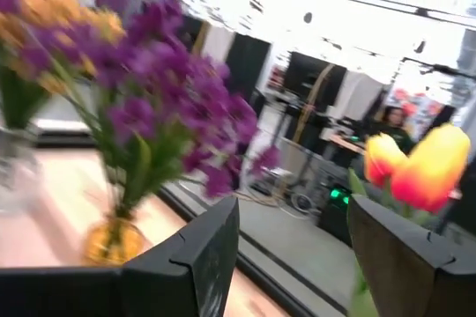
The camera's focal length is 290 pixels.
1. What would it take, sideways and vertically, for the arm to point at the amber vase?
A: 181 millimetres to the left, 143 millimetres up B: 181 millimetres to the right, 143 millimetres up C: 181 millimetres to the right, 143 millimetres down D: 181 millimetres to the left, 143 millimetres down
D
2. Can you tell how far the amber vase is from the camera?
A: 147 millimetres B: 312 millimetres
B
